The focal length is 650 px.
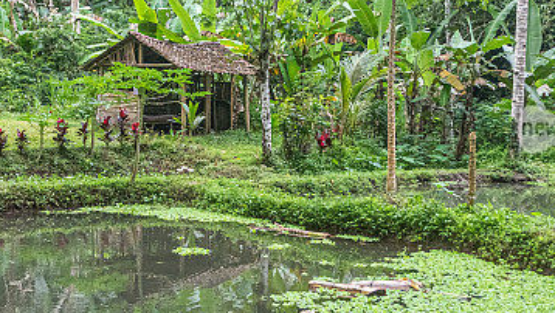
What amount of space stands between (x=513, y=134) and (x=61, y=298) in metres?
8.44

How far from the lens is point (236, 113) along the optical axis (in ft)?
44.0

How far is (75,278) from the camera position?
5475 millimetres

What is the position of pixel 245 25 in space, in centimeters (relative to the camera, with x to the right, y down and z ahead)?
(-57, -231, 1140)

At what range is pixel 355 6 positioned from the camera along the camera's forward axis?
11272 mm

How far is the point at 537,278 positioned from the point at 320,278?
1.66 meters

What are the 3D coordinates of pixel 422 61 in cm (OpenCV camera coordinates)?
(224, -149, 1028)

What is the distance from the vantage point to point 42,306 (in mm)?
4737

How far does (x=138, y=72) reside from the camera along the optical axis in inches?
339

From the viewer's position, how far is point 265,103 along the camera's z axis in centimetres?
996

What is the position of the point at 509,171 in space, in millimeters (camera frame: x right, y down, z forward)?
(3617, 219, 10502)

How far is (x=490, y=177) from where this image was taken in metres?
10.3

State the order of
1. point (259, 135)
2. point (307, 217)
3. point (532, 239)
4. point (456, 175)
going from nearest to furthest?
point (532, 239)
point (307, 217)
point (456, 175)
point (259, 135)

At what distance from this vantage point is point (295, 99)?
10517mm

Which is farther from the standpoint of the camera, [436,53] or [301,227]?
[436,53]

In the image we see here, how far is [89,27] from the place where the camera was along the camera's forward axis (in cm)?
1676

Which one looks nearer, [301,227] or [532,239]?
[532,239]

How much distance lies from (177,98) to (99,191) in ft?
15.1

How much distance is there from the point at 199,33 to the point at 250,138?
2.18 m

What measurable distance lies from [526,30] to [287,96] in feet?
13.2

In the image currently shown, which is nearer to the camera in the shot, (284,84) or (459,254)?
(459,254)

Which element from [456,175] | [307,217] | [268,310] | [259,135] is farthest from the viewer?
[259,135]

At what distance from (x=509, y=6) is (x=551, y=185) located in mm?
3568
